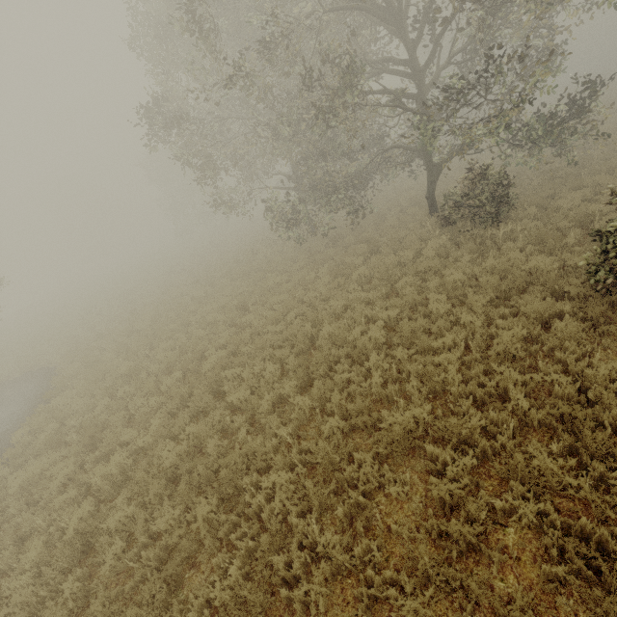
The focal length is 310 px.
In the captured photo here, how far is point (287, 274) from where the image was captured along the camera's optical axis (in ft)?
50.7

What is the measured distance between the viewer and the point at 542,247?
9023 mm

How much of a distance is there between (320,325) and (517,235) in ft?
23.7

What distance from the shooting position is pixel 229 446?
684 cm

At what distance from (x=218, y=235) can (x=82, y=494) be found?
34.1 m

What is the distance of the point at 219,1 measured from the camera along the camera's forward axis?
1377 cm

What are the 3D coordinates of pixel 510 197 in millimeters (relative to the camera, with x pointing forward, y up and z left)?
(11562, 4173, -7570)

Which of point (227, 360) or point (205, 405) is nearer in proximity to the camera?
point (205, 405)

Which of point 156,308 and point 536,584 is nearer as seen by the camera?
point 536,584

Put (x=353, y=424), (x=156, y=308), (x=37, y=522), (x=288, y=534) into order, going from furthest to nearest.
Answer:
1. (x=156, y=308)
2. (x=37, y=522)
3. (x=353, y=424)
4. (x=288, y=534)

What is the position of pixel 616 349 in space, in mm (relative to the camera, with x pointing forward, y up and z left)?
(5703, -757, -5694)

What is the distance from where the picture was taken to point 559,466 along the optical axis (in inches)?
161

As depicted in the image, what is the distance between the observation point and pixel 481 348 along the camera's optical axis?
270 inches

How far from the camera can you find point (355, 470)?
529cm

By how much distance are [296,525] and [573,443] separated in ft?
13.8

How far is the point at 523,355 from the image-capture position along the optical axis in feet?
19.1

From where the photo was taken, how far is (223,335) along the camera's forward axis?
39.6ft

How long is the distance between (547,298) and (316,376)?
5656mm

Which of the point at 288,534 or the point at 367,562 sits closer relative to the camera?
the point at 367,562

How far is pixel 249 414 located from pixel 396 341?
399cm

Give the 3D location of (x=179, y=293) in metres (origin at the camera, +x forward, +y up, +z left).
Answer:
(19.73, 0.96, 8.23)

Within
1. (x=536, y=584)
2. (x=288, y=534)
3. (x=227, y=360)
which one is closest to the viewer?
(x=536, y=584)

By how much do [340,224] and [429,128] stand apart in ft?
36.3
